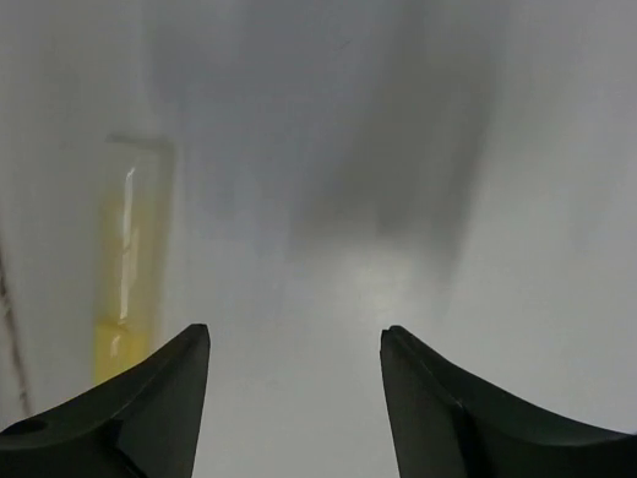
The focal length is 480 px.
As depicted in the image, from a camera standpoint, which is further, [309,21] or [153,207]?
[153,207]

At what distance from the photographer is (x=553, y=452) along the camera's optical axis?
0.162 feet

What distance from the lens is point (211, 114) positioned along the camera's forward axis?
0.174 meters

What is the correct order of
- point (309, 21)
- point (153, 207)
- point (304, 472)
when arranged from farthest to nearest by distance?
1. point (304, 472)
2. point (153, 207)
3. point (309, 21)

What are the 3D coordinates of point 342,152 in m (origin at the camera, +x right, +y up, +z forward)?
(0.008, 0.031, 0.176)

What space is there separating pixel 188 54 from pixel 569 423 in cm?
15.6

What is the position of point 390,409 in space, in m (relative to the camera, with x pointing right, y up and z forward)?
(0.020, -0.049, 0.135)

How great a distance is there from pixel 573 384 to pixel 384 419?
0.082 metres

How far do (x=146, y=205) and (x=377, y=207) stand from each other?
0.290 ft

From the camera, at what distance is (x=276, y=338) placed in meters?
0.205

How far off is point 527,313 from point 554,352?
0.075 feet

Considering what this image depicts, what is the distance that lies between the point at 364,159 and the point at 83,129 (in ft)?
0.344

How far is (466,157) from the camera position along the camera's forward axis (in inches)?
6.82

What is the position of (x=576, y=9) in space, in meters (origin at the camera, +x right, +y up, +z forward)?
(0.080, 0.071, 0.155)

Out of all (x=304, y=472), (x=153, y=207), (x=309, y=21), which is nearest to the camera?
(x=309, y=21)

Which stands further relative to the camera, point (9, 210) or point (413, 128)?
point (9, 210)

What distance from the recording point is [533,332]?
196 mm

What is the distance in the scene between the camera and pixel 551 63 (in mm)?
161

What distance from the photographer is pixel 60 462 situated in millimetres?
54

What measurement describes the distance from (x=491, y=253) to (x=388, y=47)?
8.4cm

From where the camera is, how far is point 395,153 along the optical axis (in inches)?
6.87

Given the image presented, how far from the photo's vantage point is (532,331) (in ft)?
0.641

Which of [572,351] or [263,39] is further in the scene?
[572,351]
